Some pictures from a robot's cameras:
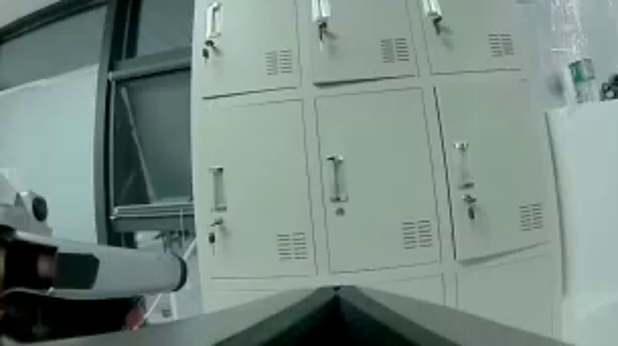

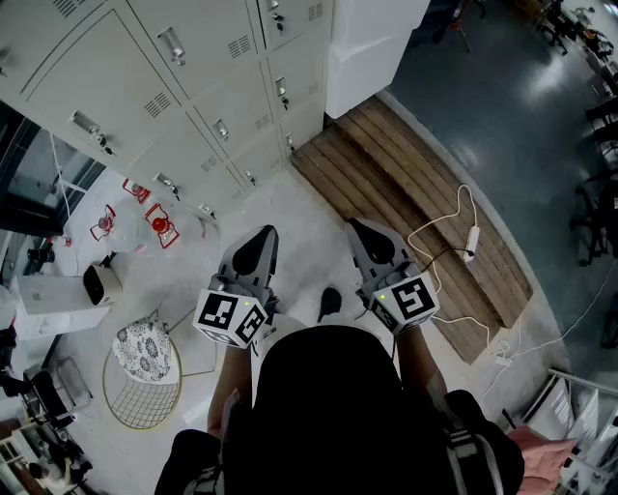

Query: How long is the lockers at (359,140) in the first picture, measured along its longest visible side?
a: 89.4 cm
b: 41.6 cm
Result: b
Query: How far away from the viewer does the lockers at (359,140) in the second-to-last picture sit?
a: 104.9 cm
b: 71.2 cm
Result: b
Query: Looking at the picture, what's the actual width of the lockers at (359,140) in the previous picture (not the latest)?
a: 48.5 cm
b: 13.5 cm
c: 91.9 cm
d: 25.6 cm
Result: d
